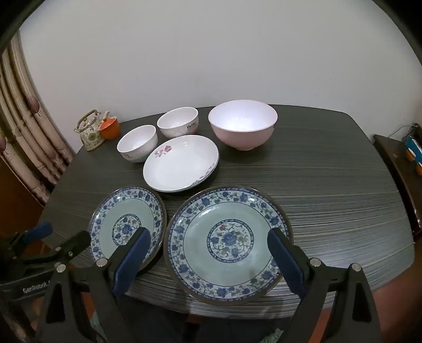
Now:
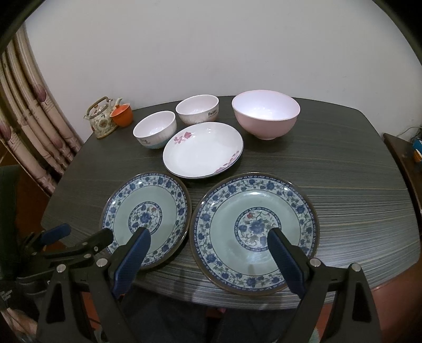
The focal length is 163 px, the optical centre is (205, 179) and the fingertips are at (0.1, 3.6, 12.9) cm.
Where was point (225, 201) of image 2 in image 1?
[198, 214]
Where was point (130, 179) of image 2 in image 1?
[114, 192]
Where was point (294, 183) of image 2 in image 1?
[270, 193]
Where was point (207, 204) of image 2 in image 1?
[181, 216]
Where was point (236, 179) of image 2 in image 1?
[210, 192]
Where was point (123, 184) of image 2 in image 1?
[107, 197]
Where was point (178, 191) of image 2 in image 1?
[155, 204]
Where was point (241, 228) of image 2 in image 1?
[214, 239]
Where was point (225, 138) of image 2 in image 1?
[202, 151]
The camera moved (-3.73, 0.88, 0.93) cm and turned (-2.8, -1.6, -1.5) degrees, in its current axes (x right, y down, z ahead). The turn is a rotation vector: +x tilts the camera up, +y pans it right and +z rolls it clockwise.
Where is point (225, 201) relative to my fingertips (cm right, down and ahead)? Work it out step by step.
In image 1: (198, 214)
Lens distortion: small
With the camera's turn undone = (198, 214) rotated by (2.8, 1.6, 1.5) degrees = (202, 206)
Parallax in x = 202 - 225 = -23 px
Pixels from centre = 202 - 205 = -3 px
Depth = (focal length * move right - pixels from centre * move ahead) / parallax = (163 * (-3.73) - (-3) * 0.93) / (-23) = (-607.99 - (-2.79)) / (-23) = -605.2 / (-23) = 26.3 cm
Right of the camera ≈ 3.2 cm
Down from the camera ≈ 3.7 cm
From the fingertips = (right, down, depth) - fingertips = (3.2, 3.7, 26.3) - (0.1, 3.6, 12.9) = (3.1, 0.1, 13.4) cm
Is that point where the fingertips would close? no
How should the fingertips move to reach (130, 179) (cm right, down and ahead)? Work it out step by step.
In image 1: (114, 192)
Lens distortion: too large to triangulate
Depth ≈ 32.2 cm
Right of the camera ≈ -16.2 cm
Down from the camera ≈ 0.0 cm
From the fingertips = (right, down, depth) - fingertips = (-16.2, 0.0, 32.2) - (0.1, 3.6, 12.9) = (-16.3, -3.6, 19.3) cm
Is that point where the fingertips would close? no
